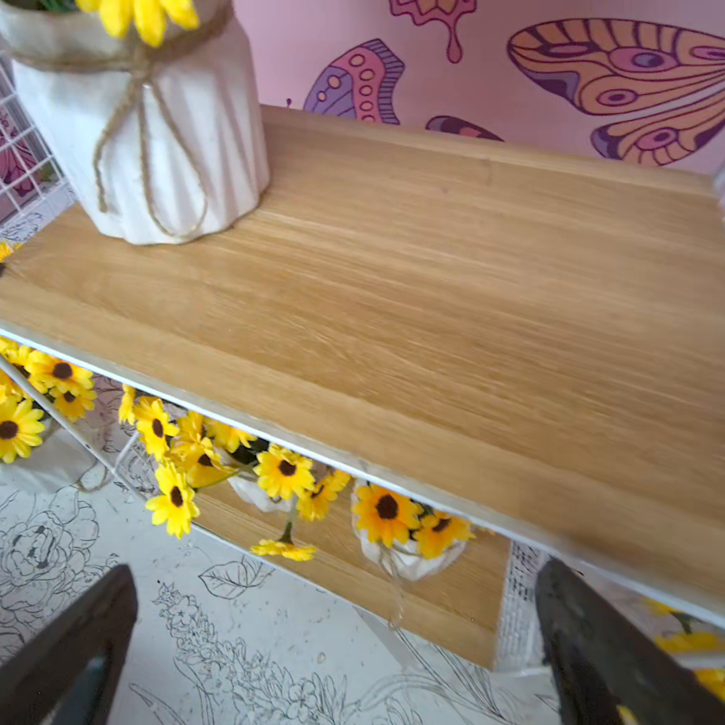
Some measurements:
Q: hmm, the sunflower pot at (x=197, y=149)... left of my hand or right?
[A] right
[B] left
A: B
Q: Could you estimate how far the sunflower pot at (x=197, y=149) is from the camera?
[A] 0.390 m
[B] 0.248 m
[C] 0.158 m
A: C
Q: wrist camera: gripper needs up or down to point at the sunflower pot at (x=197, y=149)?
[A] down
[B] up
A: B
